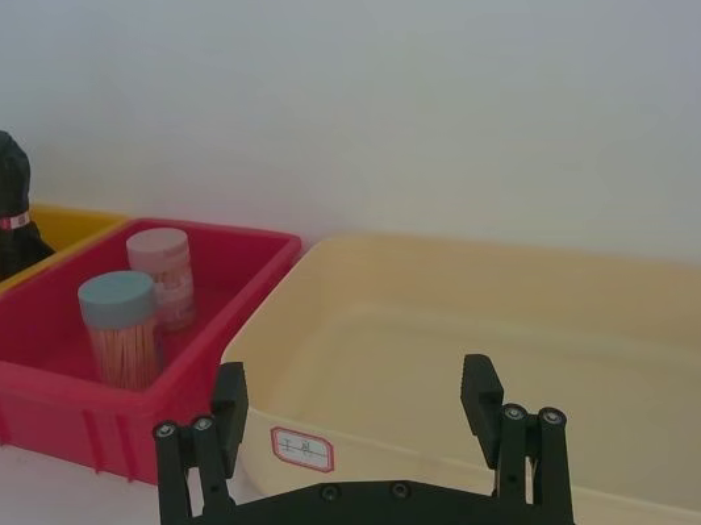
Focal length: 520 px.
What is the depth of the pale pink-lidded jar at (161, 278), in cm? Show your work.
Physical size ≈ 8.3 cm
Opposite edges: (155, 229), (167, 327)
Size in the image = √((167 - 155)² + (327 - 229)²) = 99 px
Distance = focal length · physical size / size in the image = 520 · 8.3 / 99 = 43.6 cm
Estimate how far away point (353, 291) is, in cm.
46.7
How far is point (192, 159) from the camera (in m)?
0.482
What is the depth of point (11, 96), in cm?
51.0
